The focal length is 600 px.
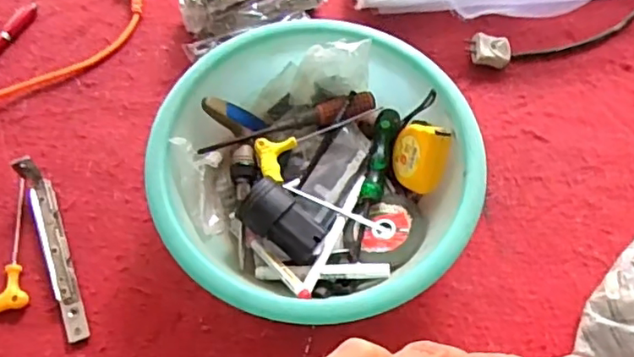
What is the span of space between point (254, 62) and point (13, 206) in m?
0.309

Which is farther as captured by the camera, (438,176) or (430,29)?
(430,29)

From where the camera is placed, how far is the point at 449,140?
1.996 feet

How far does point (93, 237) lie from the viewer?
64.3cm

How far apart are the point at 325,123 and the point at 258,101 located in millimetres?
87

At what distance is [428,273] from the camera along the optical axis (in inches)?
21.20

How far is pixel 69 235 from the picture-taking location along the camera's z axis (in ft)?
2.098

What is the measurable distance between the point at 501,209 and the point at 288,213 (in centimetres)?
24.8

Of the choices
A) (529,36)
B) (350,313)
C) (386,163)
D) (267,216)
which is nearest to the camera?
(350,313)

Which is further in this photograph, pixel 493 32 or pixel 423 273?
pixel 493 32

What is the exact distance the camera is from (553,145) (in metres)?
0.703

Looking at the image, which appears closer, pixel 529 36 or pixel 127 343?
pixel 127 343

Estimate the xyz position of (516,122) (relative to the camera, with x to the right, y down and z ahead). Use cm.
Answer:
(24.0, -6.7, 71.6)

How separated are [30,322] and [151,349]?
0.416 feet

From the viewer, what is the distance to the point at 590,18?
78.0 centimetres

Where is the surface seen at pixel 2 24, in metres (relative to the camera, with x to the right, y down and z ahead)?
(-0.407, -0.199, 0.772)

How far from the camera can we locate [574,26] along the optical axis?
775 mm

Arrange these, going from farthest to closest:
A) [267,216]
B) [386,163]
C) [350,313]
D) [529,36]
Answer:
[529,36]
[386,163]
[267,216]
[350,313]

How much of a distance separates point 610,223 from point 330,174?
314mm

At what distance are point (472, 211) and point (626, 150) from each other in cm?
26.8

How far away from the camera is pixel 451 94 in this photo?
0.610m

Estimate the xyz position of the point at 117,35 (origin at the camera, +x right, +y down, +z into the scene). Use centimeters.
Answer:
(-25.6, -18.3, 76.4)

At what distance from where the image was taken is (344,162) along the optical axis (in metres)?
0.652
